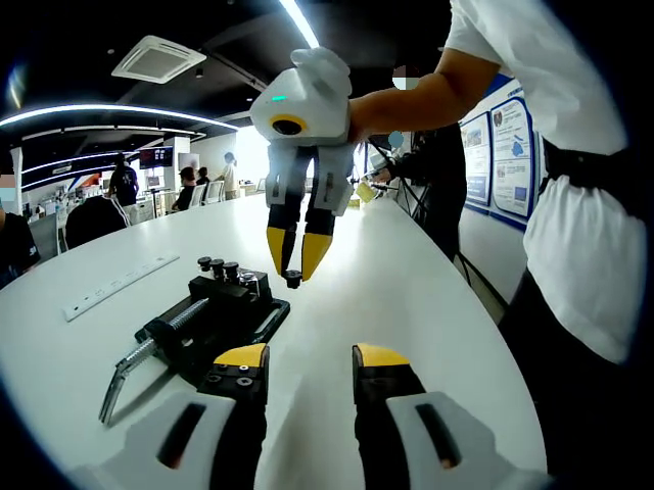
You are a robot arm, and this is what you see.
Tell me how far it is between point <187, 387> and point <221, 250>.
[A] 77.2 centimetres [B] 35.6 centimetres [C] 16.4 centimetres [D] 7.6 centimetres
B

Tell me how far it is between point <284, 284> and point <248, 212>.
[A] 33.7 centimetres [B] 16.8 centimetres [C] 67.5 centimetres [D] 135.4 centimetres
C

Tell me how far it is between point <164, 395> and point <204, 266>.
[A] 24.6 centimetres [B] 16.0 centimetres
B

